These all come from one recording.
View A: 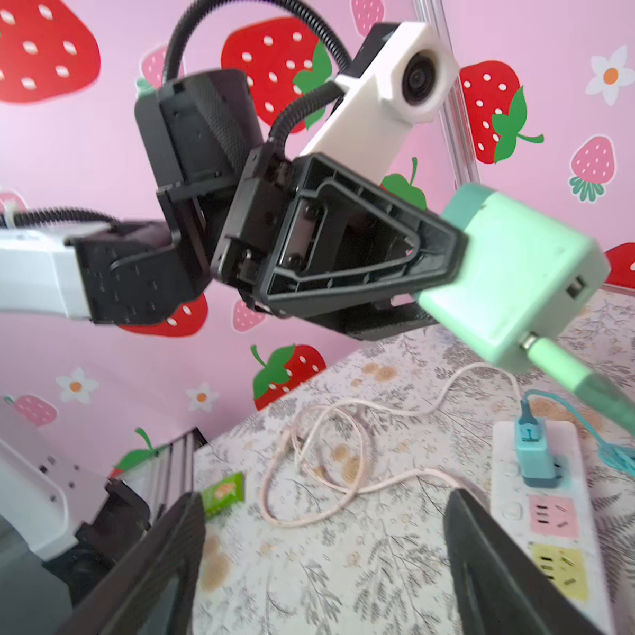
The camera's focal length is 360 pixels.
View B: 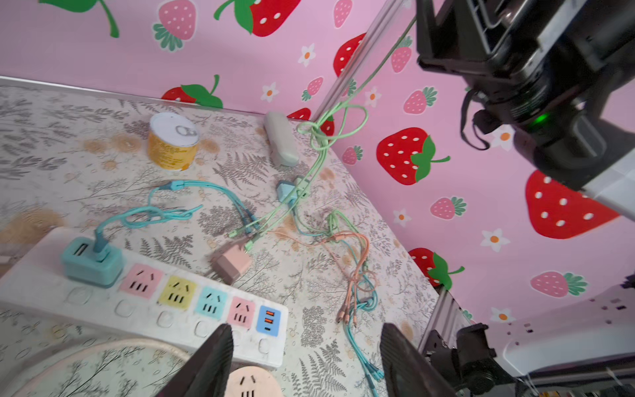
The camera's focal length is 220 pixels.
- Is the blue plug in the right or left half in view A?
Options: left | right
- right
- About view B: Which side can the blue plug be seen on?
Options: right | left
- left
